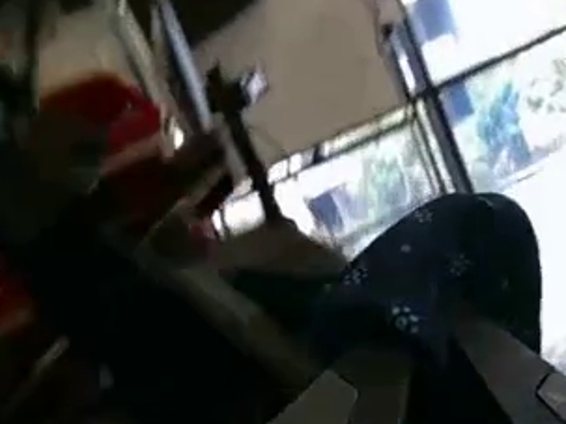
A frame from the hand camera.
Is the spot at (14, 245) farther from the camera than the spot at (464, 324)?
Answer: yes
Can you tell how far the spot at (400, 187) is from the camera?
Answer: 3.6 meters
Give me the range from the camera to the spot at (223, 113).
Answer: 1.3 meters
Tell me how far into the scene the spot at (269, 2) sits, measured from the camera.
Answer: 3.2 meters
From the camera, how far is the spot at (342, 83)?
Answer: 3.3 meters
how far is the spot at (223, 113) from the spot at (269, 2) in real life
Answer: 2.1 meters
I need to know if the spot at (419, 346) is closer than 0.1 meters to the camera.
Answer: yes
